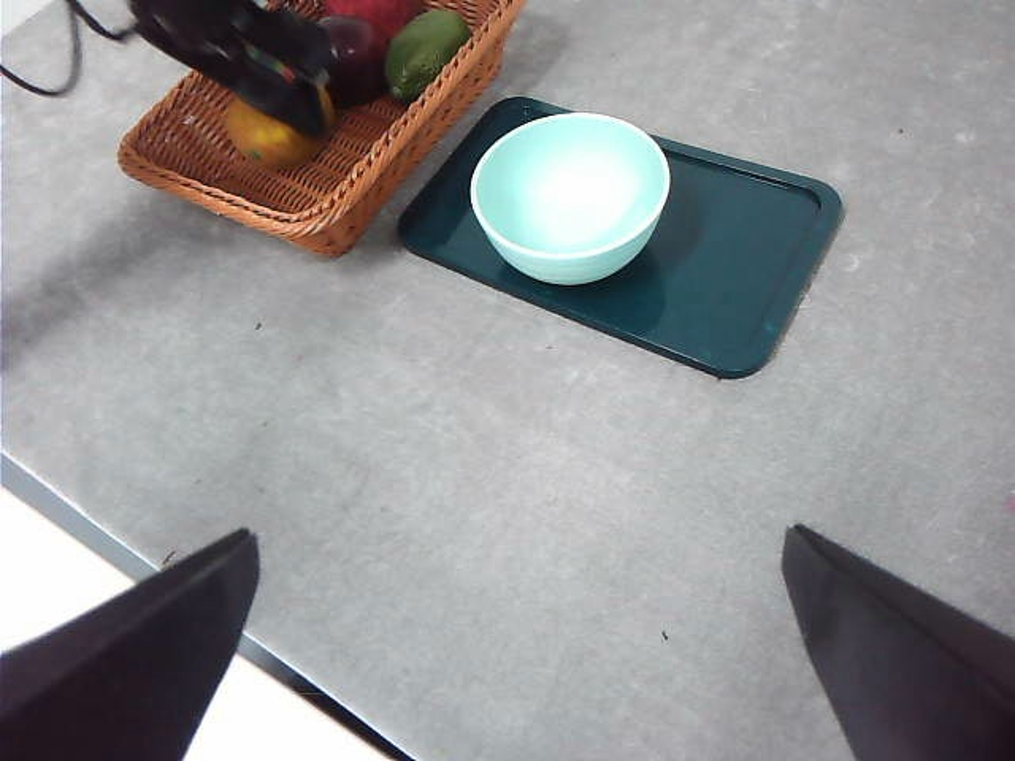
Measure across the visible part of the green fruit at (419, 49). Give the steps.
Real size ~ 4.3 cm
Edges: (399, 32), (441, 68)
Size in pixels = sqrt((441 - 399)**2 + (68 - 32)**2) = 55 px
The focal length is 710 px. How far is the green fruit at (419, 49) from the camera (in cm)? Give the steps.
Distance = focal length * real size / size in pixels = 710 * 4.3 / 55 = 55.5 cm
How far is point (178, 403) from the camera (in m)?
0.457
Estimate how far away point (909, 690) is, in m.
0.089
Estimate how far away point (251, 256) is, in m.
0.515
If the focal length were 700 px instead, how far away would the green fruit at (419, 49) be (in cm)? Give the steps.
Distance = focal length * real size / size in pixels = 700 * 4.3 / 55 = 54.7 cm
